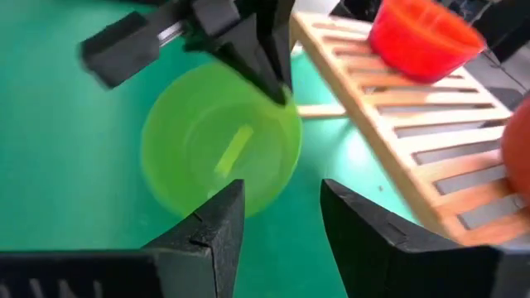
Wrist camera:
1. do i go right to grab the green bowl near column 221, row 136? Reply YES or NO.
NO
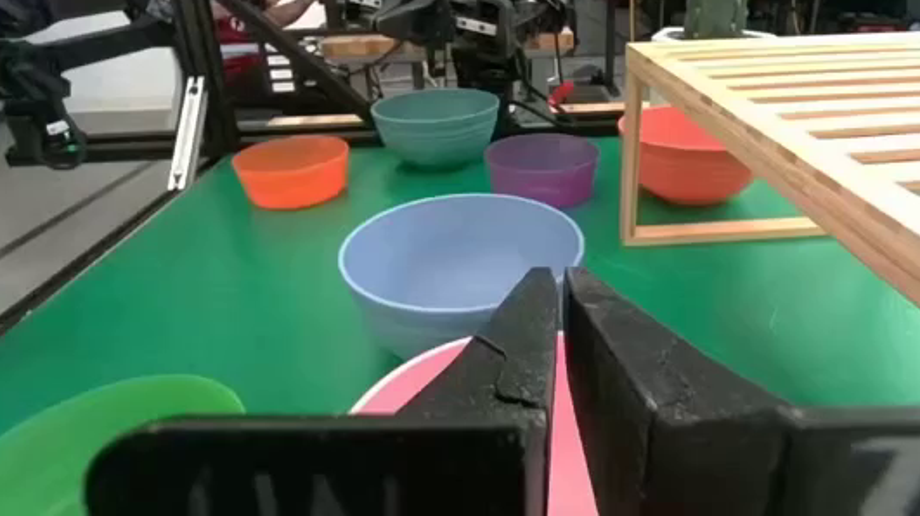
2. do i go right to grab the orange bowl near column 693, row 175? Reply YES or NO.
YES
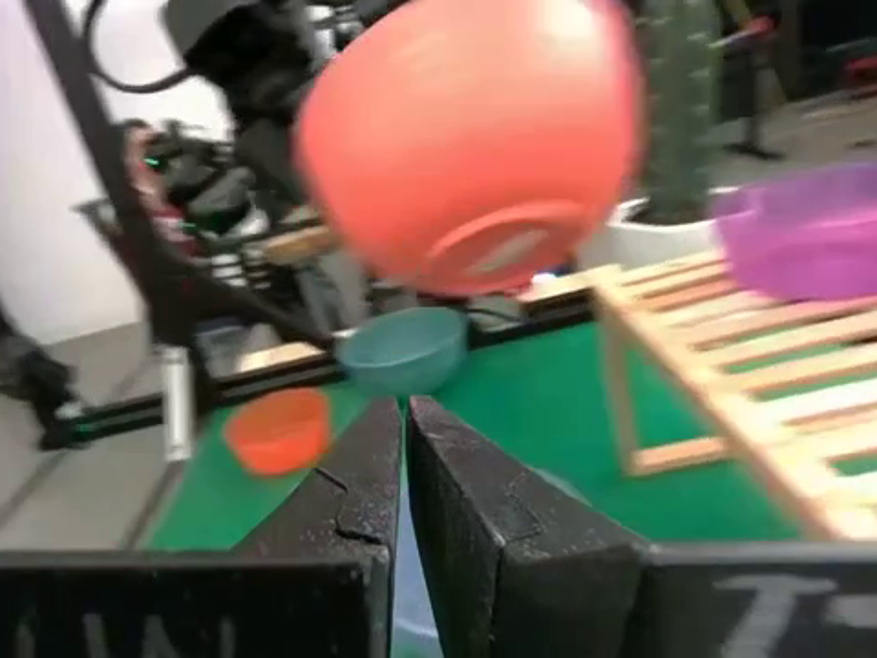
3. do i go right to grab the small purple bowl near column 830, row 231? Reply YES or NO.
YES
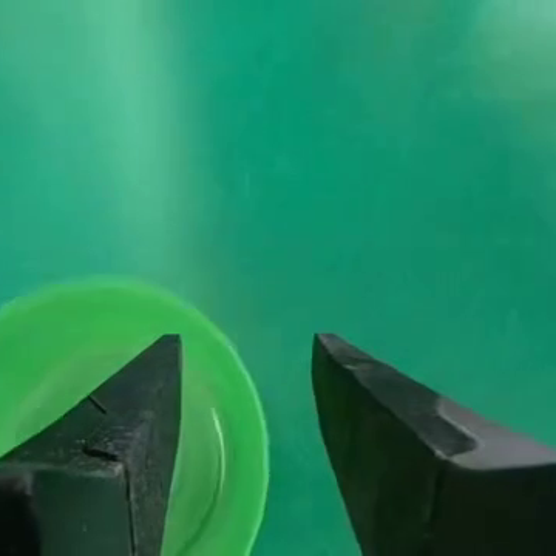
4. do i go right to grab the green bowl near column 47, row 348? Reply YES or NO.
NO
